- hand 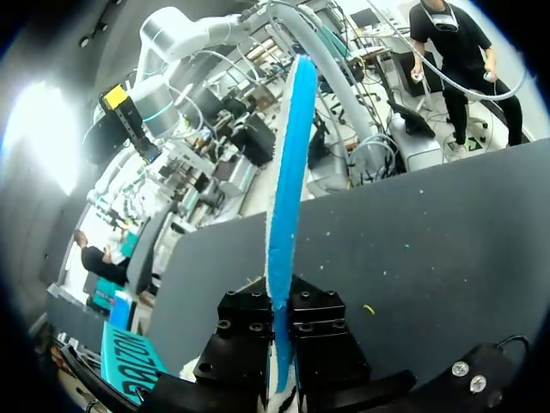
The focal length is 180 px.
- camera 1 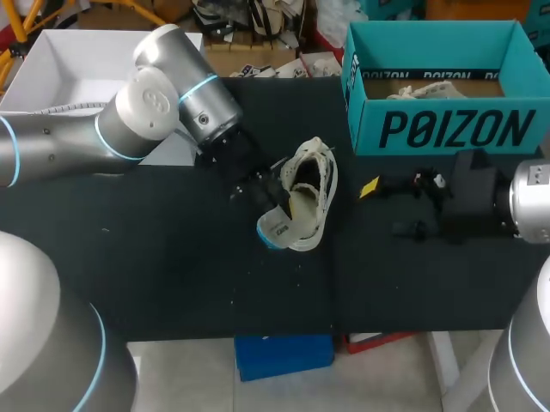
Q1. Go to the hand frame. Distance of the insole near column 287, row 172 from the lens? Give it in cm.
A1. 7 cm

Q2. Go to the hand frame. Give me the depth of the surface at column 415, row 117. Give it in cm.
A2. 59 cm

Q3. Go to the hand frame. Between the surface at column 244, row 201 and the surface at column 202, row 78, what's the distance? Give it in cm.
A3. 466 cm

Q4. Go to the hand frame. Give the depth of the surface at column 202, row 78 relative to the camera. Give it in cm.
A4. 386 cm

